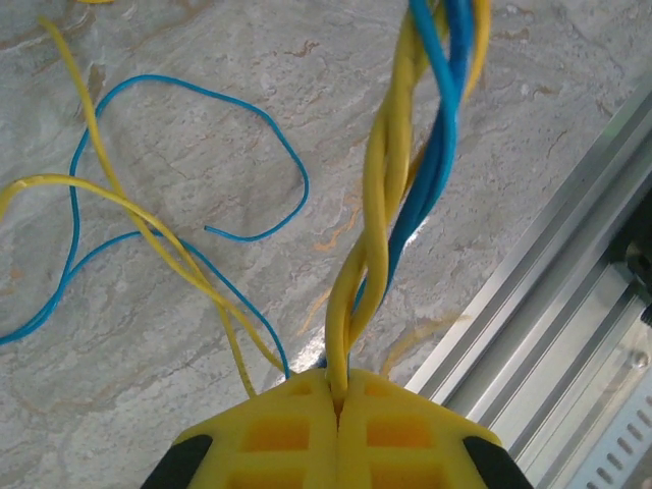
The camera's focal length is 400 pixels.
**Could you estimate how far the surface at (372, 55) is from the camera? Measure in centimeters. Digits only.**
18.7

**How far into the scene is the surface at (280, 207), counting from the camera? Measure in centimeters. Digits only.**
18.2

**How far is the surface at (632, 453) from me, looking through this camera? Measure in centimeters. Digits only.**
25.4

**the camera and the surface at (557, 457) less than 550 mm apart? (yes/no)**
yes

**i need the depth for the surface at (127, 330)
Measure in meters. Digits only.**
0.168

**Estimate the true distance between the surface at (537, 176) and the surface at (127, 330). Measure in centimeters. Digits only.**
21.8

